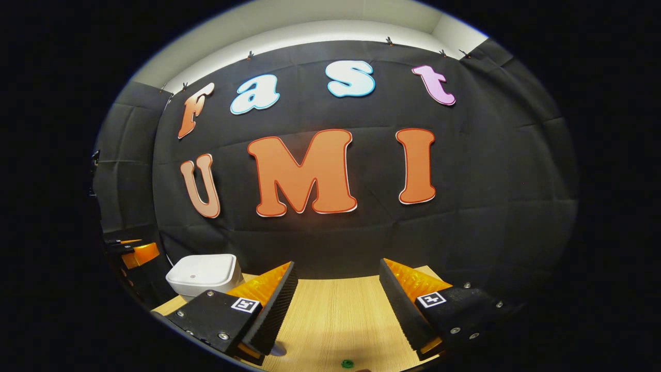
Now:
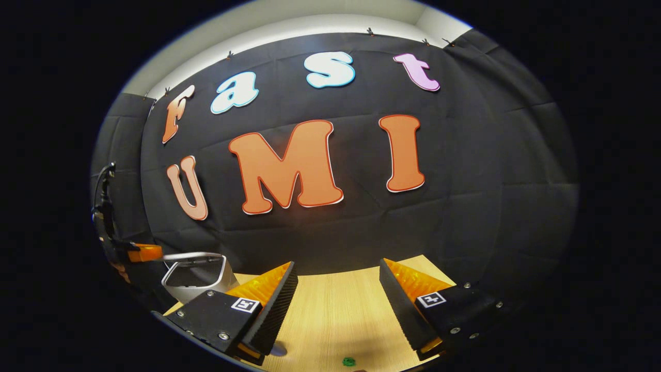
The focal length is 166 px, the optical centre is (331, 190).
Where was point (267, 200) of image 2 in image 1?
[282, 204]
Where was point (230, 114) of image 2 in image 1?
[249, 116]
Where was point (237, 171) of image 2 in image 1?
[254, 173]
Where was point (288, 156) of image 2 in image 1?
[306, 162]
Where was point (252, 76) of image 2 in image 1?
[273, 79]
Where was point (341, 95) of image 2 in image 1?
[361, 105]
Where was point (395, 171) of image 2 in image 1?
[408, 184]
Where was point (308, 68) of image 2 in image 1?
[329, 76]
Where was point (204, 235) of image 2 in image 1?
[212, 233]
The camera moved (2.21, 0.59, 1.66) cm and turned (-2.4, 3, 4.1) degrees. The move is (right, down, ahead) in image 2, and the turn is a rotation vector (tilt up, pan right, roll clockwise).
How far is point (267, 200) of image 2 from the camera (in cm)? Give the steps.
Match in image 1: (282, 204)
Lens distortion: small
Without the rotation = (282, 204) rotated by (2.4, -3, -4.1) degrees = (273, 201)
Parallax in x = 273 - 267 = 6 px, too small to triangulate
Estimated depth ~ 57.3 cm
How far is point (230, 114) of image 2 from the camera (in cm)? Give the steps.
Match in image 1: (249, 116)
Lens distortion: too large to triangulate
Estimated depth ~ 52.1 cm
